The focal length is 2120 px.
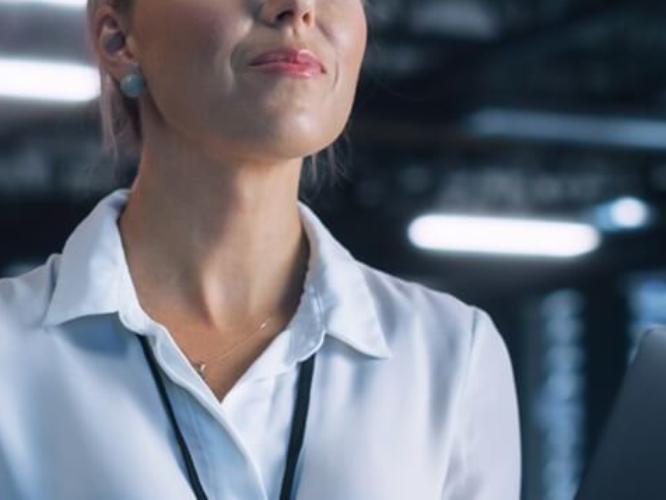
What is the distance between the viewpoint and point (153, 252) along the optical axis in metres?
1.39

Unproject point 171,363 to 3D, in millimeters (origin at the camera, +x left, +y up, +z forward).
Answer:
(99, -70, 1306)

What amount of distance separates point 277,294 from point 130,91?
16 cm

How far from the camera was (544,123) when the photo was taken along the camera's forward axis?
53.8 ft

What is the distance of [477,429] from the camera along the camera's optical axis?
4.59ft

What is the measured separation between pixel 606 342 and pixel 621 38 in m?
10.5

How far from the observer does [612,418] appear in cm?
111

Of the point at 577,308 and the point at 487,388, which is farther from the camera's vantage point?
the point at 577,308

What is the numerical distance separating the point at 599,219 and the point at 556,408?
8.41 meters

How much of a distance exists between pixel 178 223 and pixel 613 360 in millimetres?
6122

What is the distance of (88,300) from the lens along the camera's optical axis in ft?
4.34

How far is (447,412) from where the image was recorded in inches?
53.8

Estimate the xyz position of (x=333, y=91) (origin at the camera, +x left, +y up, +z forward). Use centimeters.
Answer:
(0, 10, 133)

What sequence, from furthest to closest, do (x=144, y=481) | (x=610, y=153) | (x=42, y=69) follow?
(x=610, y=153)
(x=42, y=69)
(x=144, y=481)

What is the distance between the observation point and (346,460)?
1.31 metres

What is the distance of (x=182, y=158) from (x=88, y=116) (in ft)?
1.50

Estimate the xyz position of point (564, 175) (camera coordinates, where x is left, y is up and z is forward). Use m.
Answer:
(-2.25, 0.72, 20.57)

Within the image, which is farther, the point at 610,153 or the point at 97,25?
the point at 610,153

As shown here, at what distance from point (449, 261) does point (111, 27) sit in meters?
9.54

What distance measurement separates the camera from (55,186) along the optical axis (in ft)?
64.4

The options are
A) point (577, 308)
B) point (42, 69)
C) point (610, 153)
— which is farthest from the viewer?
point (610, 153)

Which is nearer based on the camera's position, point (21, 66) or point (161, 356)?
point (161, 356)

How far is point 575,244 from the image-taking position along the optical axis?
1260 cm
